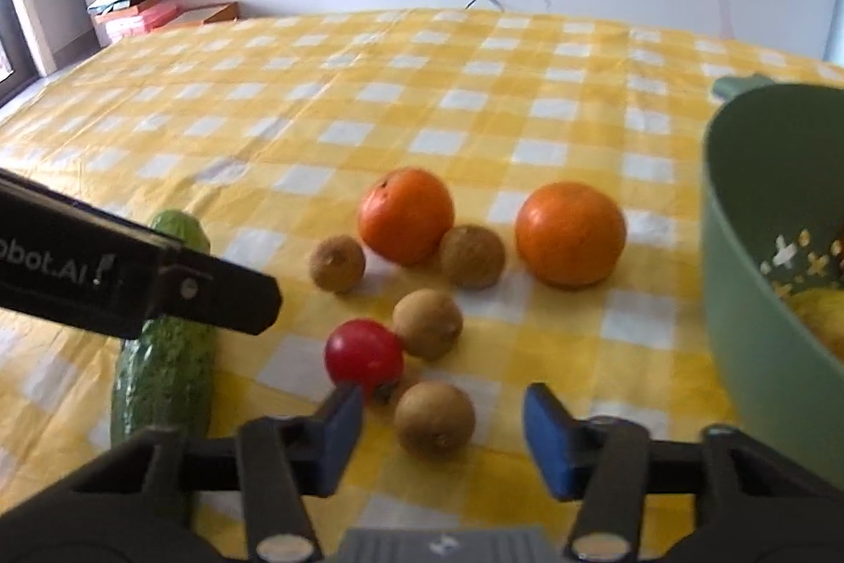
Q: Would you need to add to the green bowl near [793, 157]'s x-coordinate to reach the centre's x?
A: no
Q: In a mirrored, selfie-style preview of this shot, which way from the small round brown fruit near [425, 319] is the cucumber: right or left?
A: right
Q: Excluding the object nearer the left edge of the view, which one remains, the small round brown fruit near [425, 319] or the cucumber?
A: the small round brown fruit
